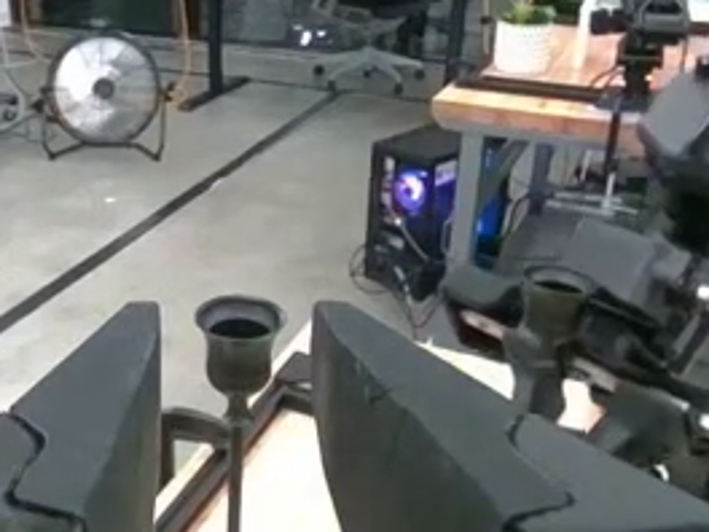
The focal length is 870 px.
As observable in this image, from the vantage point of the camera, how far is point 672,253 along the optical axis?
0.46 m

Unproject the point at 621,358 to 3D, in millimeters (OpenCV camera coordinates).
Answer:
(128, 45, 474)

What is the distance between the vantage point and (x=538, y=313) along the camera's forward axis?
1.555ft

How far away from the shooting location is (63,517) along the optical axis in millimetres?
55

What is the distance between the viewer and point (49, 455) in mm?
65

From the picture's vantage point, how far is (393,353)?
92 millimetres

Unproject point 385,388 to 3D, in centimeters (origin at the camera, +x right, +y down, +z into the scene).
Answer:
(0.2, 1.1, 8.4)

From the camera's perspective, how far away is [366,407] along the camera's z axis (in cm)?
8.8

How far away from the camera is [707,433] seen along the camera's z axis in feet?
1.56

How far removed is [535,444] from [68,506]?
0.04 m

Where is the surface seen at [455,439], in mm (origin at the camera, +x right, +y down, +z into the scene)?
(8, 14, 74)

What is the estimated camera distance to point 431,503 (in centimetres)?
7.5

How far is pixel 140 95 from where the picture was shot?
3332 mm
